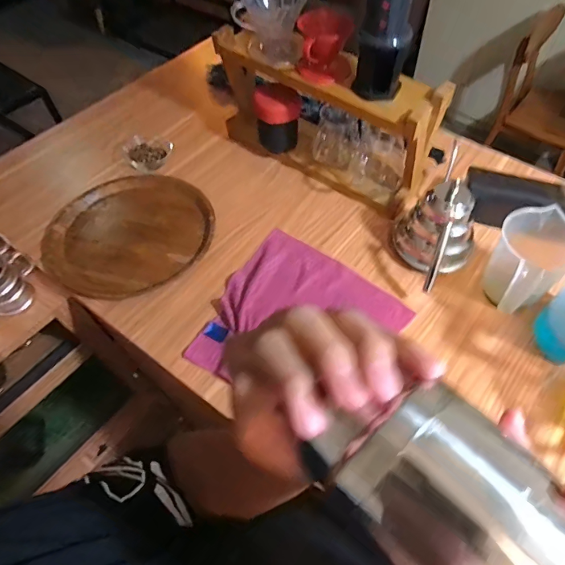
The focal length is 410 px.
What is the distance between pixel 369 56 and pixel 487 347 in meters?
0.492

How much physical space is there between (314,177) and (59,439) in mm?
915

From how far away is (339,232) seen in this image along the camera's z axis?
0.777 metres

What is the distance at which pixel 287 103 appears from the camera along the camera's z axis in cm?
81.4

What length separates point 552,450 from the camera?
52.5cm

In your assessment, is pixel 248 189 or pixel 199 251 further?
pixel 248 189

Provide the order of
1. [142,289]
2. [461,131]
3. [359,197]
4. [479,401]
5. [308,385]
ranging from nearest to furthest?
[308,385] → [479,401] → [142,289] → [359,197] → [461,131]

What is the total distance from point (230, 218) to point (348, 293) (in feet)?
0.891

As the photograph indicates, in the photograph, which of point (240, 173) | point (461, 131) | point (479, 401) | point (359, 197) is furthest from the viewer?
point (461, 131)

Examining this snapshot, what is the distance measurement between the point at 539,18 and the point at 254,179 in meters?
1.829

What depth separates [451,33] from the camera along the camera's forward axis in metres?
2.109

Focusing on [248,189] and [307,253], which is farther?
[248,189]

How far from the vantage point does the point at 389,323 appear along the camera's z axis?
2.135ft

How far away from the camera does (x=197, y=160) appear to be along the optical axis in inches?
36.64

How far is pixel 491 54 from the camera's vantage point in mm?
2054

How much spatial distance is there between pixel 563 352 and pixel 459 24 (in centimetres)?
211.7

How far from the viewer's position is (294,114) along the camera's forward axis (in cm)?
82.7

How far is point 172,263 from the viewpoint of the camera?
744 millimetres

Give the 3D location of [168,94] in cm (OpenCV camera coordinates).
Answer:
(-27.6, -45.9, 105.2)

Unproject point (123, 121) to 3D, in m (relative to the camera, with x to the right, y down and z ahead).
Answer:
(-0.367, -0.373, 1.003)

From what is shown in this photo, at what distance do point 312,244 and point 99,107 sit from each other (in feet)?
2.151

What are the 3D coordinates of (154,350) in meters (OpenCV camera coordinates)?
(-0.204, 0.111, 0.667)

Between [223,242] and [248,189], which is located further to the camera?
[248,189]
